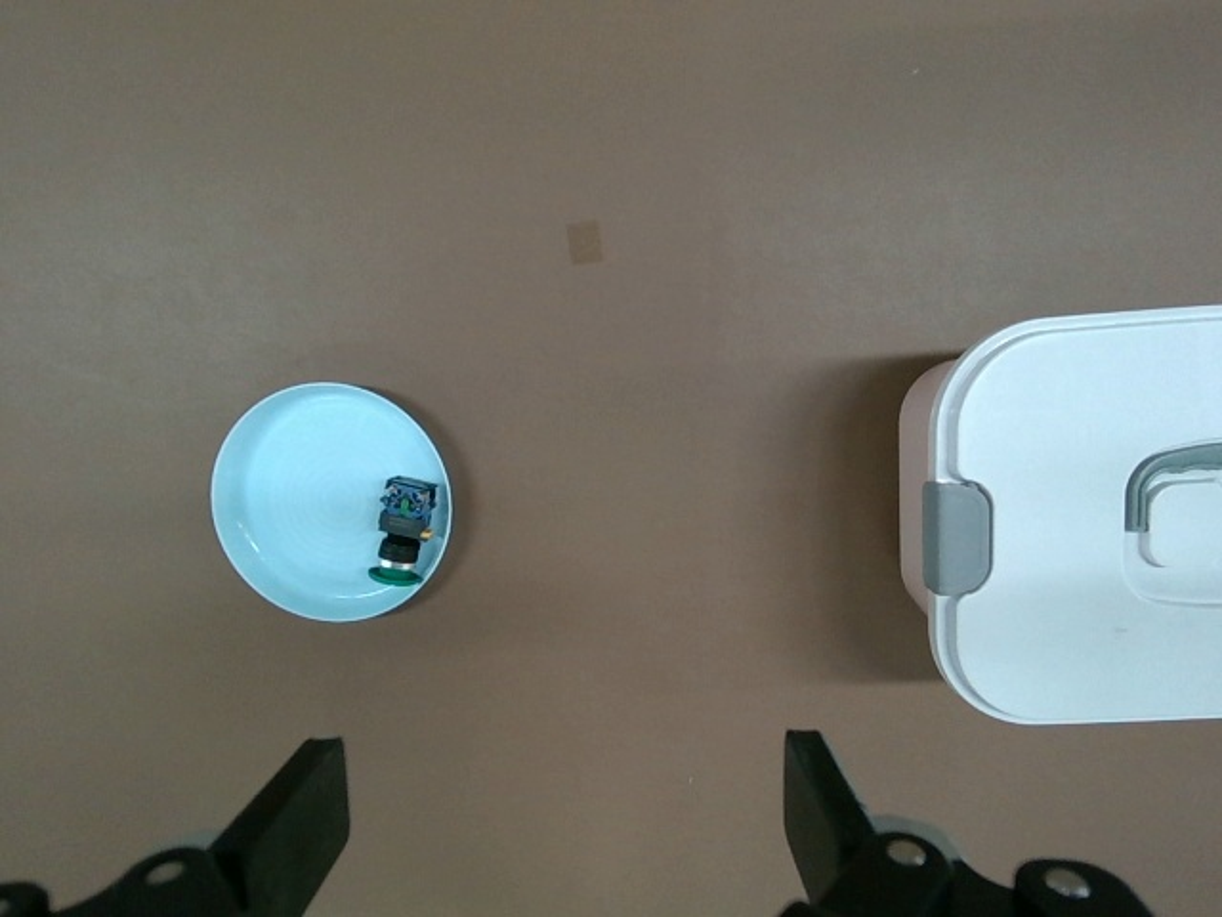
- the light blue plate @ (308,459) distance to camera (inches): 22.6
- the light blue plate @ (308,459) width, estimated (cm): 18.5
